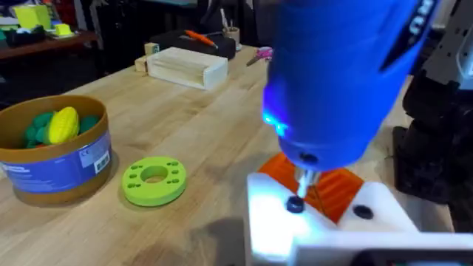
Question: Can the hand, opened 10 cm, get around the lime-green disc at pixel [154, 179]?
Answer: yes

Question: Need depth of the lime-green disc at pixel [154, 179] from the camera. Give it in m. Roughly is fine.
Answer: 0.40 m from the camera.

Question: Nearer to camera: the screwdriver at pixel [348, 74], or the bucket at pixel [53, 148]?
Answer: The screwdriver is closer to the camera.

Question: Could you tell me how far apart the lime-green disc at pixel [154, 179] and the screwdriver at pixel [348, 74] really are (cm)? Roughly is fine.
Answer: It comes to 35 cm.

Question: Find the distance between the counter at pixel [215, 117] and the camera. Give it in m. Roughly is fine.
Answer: About 0.56 m.

